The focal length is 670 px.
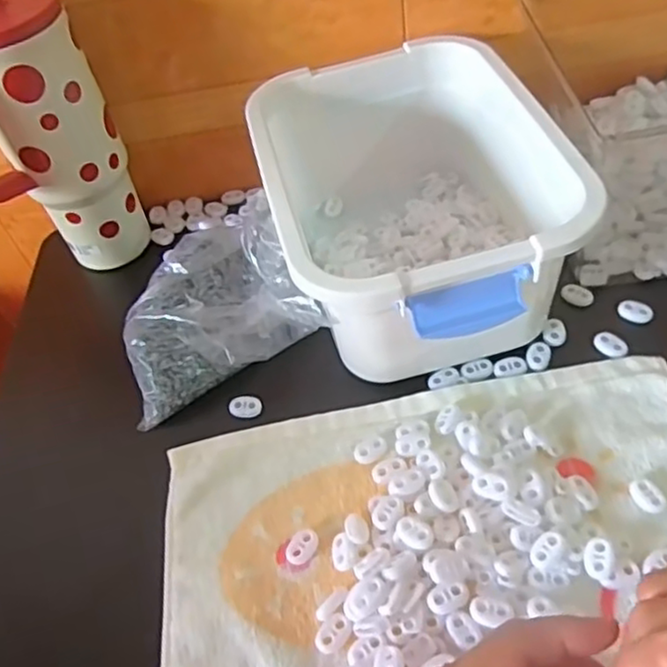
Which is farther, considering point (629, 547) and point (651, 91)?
point (651, 91)

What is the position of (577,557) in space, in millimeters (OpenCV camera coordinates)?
(134, 123, 367)

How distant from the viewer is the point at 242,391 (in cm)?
49.1

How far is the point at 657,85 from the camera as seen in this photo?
0.567m

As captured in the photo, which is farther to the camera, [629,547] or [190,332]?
[190,332]

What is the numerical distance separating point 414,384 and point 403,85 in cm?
25.1

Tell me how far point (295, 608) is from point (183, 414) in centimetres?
17.2

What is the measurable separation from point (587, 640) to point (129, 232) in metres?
0.470

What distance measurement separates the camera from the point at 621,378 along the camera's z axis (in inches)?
17.50

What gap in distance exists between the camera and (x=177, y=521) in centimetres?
42.1

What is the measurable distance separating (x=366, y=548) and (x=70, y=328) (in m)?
0.348

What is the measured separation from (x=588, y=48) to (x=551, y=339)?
25.6cm

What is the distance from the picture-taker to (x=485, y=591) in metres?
0.365

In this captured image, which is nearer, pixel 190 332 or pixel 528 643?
pixel 528 643

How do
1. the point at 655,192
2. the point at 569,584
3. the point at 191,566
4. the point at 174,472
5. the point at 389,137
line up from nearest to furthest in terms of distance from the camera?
the point at 569,584 < the point at 191,566 < the point at 174,472 < the point at 655,192 < the point at 389,137

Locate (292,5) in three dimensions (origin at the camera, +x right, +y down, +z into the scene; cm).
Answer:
(-3.1, -25.0, 51.0)

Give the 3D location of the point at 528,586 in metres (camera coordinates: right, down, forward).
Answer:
(0.106, 0.138, 0.365)

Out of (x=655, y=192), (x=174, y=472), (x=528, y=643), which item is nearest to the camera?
(x=528, y=643)

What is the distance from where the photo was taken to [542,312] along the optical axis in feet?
1.537

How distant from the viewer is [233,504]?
427 mm

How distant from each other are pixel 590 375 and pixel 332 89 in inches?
11.63

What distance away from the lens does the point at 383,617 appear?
0.355 metres

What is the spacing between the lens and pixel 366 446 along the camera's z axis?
17.13 inches
